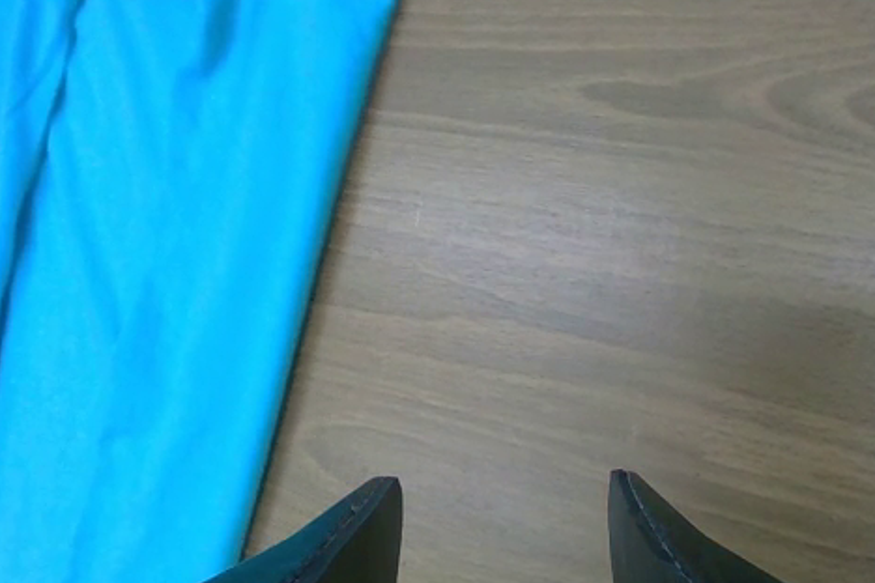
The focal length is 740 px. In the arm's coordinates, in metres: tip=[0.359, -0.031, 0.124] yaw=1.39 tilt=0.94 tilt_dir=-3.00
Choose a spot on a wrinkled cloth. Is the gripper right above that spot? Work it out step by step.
Wrinkled cloth: pixel (154, 99)
Where the gripper would land: (637, 452)
Offset right in the image ≈ -0.199 m
Offset up in the image ≈ 0.145 m
Image right, in the arm's axes = (cos(yaw), sin(yaw)) = (cos(1.39), sin(1.39)) = (0.180, 0.984)
Image up, in the arm's axes = (-sin(yaw), cos(yaw)) = (-0.984, 0.180)
Move = offset right · image right + offset up · image up = -0.199 · (0.180, 0.984) + 0.145 · (-0.984, 0.180) = (-0.178, -0.170) m
Goal = tip + move = (0.359, -0.031) + (-0.178, -0.170) = (0.181, -0.201) m
Length of the move = √((-0.178)² + (-0.170)²) = 0.246 m
Lined up (within 0.02 m)? 0.246 ≥ 0.02, so no
